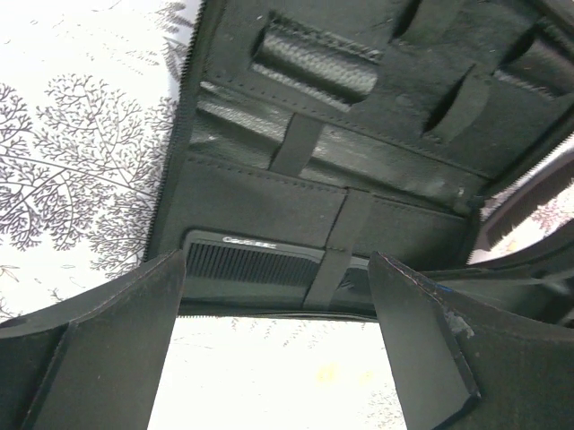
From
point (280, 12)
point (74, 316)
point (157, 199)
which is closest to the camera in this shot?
point (74, 316)

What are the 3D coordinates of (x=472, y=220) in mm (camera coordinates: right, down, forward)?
(136, 2, 246)

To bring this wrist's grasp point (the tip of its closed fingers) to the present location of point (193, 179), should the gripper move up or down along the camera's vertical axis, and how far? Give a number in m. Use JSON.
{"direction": "up", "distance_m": 0.036}

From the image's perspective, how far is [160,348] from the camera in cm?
12.3

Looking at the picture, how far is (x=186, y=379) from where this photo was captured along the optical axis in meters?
0.220

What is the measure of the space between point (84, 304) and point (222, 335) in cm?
14.0

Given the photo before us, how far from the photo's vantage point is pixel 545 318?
203 millimetres

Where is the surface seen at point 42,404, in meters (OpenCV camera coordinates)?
(-0.044, 0.035, 0.065)

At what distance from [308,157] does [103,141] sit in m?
0.096

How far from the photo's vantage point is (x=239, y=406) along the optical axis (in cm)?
24.9

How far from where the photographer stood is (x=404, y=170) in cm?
20.6

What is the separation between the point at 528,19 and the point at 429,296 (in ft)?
0.496

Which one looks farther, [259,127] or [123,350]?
[259,127]

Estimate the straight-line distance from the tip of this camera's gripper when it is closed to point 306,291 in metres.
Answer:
0.075

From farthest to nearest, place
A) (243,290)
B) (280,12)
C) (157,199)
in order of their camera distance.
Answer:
(243,290) > (157,199) > (280,12)

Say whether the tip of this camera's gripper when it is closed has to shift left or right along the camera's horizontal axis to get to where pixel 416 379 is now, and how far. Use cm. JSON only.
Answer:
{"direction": "right", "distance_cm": 4.1}

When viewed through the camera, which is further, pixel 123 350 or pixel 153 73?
pixel 153 73

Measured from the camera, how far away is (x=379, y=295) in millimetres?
137

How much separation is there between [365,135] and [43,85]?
146mm

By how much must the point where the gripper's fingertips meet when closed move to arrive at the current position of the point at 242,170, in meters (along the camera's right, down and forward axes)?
(-0.017, -0.041, 0.023)

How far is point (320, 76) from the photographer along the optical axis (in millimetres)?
151

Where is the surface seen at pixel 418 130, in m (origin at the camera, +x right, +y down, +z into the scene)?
(0.074, -0.047, 0.188)

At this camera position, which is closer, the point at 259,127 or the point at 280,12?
the point at 280,12

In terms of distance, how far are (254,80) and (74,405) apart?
0.129 metres

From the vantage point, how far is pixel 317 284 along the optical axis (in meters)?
0.217

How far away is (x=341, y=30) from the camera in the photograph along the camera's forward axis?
0.476ft

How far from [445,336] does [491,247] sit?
0.241 metres
